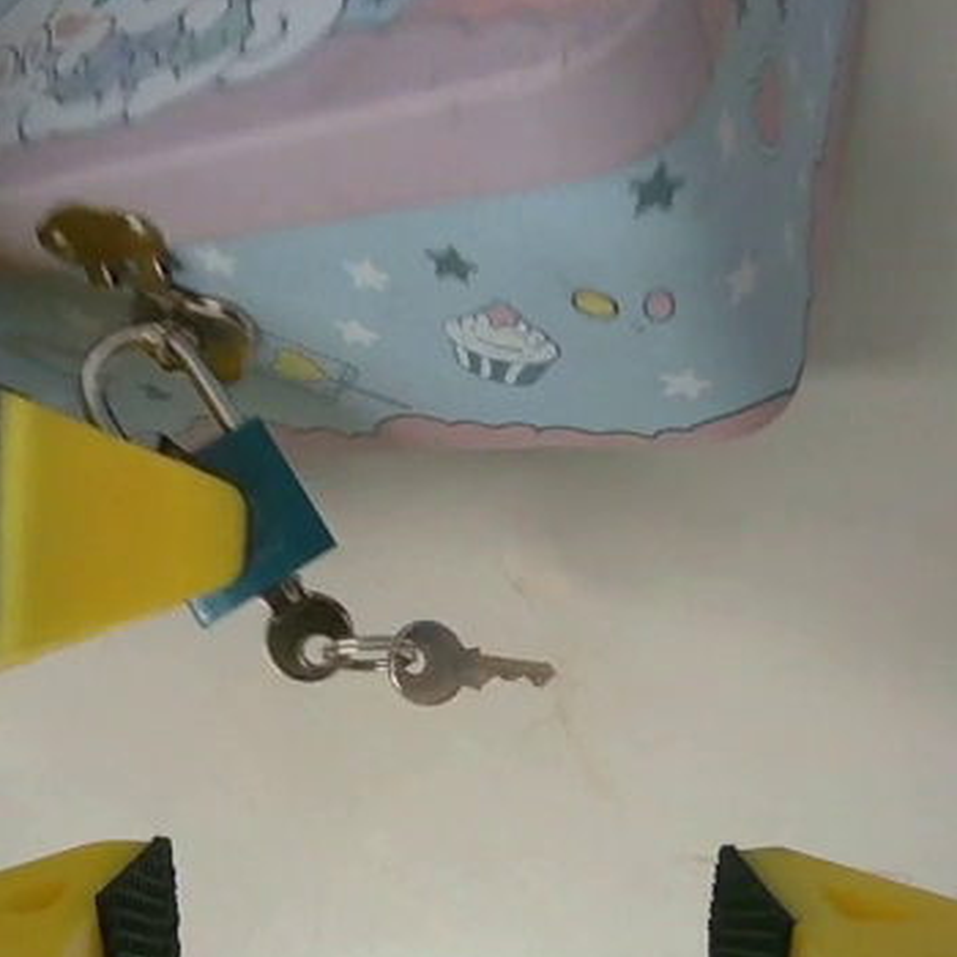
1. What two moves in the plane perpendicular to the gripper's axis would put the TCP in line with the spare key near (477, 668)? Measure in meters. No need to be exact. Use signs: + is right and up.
0.01, -0.06
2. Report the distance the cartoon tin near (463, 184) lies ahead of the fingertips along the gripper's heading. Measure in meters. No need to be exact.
0.06
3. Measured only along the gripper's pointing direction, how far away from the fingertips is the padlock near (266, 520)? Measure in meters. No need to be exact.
0.08
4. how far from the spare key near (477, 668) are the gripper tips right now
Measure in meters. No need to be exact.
0.13
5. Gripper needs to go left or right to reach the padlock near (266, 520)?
left
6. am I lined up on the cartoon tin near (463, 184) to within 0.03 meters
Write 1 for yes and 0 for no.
0
